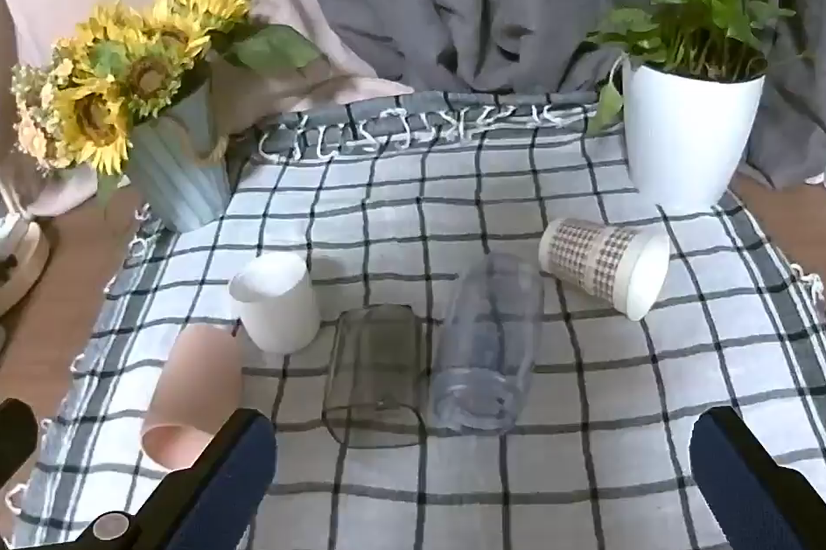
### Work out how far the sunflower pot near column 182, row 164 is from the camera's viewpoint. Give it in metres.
The depth is 0.510 m.

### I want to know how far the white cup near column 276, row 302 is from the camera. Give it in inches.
Approximately 15.2 in.

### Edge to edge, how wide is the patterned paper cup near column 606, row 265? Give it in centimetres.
Around 6.1 cm, I'd say.

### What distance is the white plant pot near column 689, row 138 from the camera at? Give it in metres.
It's 0.460 m away.

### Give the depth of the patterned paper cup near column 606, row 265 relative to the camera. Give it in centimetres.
Around 40.5 cm.

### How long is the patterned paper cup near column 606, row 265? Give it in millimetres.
106 mm end to end.

